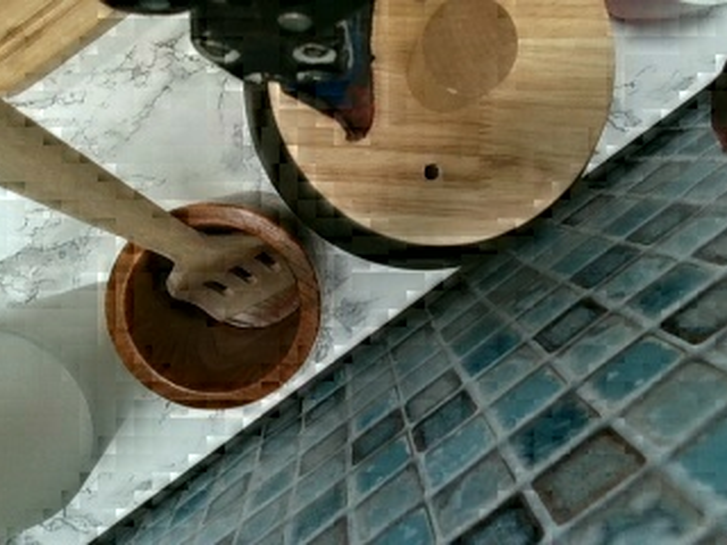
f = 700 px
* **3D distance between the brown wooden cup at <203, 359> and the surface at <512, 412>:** 15.9 cm.
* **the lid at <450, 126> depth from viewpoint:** 28.4 cm.
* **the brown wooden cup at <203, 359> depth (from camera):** 34.9 cm.
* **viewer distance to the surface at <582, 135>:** 28.5 cm.
